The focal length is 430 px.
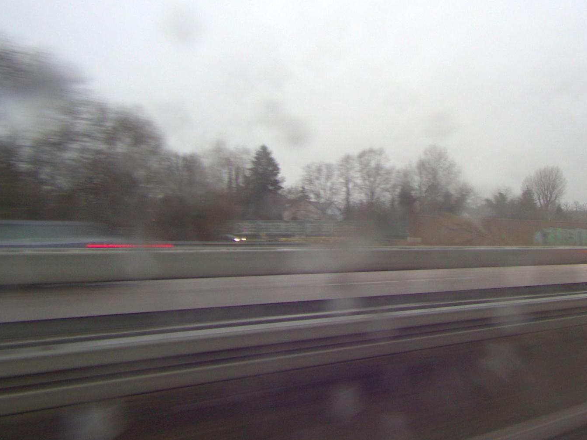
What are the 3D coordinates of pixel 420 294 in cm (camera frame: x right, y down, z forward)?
(134, 76, 440)

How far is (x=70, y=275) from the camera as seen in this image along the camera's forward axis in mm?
2711

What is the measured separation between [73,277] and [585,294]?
504 centimetres

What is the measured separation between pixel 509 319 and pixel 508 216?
4415 centimetres

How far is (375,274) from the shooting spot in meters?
3.76

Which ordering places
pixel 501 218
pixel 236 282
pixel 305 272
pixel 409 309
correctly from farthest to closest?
pixel 501 218, pixel 409 309, pixel 305 272, pixel 236 282

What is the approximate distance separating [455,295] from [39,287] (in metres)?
3.66

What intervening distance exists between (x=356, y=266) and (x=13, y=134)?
2846cm

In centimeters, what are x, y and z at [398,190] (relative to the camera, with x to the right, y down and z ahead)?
(1919, -521, 7669)

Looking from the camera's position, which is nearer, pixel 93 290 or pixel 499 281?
pixel 93 290

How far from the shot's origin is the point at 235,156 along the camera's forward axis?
1619 inches

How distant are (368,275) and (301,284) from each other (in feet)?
2.36

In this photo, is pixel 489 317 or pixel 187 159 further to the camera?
pixel 187 159

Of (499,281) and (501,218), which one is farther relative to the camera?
(501,218)

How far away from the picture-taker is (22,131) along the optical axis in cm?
2311

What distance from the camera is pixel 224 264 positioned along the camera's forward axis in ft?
10.0

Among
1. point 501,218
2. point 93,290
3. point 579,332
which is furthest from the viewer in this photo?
point 501,218

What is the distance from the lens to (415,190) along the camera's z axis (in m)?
75.9

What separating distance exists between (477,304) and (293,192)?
71077 mm

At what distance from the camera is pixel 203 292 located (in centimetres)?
318

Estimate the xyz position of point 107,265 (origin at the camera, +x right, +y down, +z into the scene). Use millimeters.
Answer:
(-1120, 271, 2756)

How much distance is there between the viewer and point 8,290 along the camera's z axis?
2544 millimetres

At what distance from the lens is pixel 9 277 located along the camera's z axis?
2571mm
